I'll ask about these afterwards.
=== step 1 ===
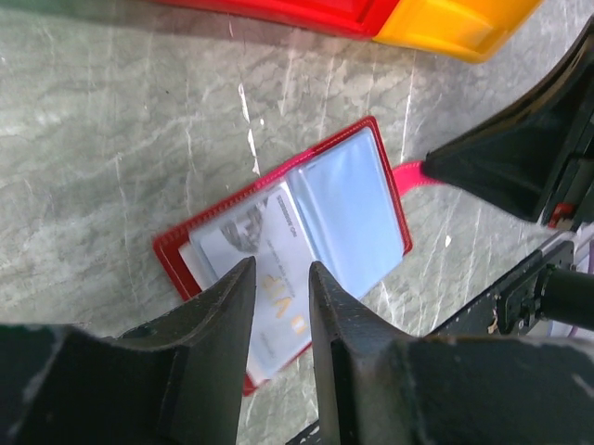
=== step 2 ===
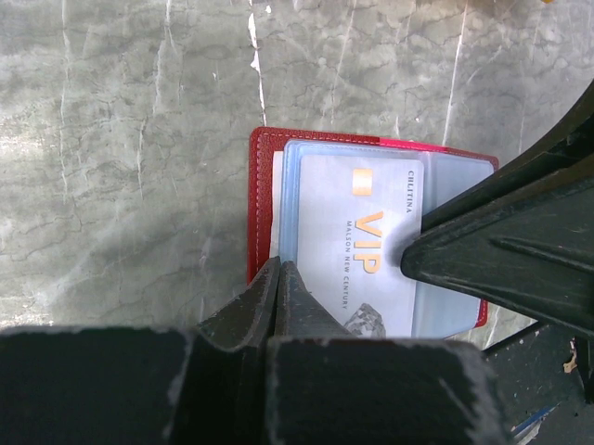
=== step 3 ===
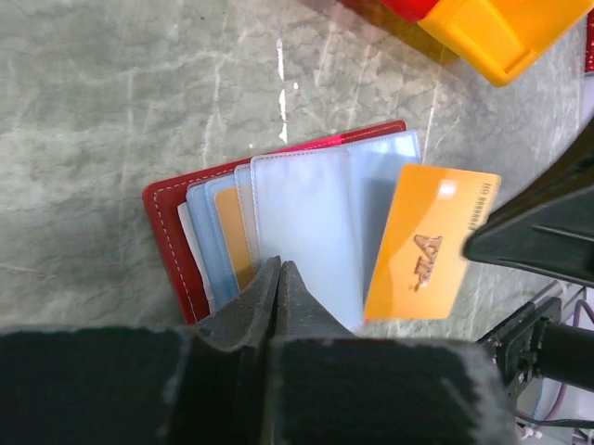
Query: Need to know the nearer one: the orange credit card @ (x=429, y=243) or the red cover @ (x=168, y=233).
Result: red cover
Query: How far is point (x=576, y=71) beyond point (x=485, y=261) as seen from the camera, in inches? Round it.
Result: 12
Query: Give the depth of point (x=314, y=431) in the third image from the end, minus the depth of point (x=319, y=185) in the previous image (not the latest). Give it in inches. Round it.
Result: 4
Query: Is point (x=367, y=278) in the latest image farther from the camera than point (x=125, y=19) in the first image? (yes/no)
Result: yes
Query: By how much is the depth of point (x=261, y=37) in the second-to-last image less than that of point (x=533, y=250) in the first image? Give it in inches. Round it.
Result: 11
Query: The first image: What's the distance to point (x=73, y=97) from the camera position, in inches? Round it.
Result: 5
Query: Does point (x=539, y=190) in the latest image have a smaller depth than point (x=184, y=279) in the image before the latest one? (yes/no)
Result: no
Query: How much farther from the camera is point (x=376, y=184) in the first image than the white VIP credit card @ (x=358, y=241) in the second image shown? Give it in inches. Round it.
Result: 3
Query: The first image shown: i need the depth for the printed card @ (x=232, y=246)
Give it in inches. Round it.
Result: 7
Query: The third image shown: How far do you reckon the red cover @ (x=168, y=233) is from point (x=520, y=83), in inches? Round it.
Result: 15
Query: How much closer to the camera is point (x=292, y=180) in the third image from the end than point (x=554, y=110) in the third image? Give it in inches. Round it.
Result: 10
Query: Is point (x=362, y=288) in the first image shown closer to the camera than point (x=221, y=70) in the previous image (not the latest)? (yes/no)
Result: no
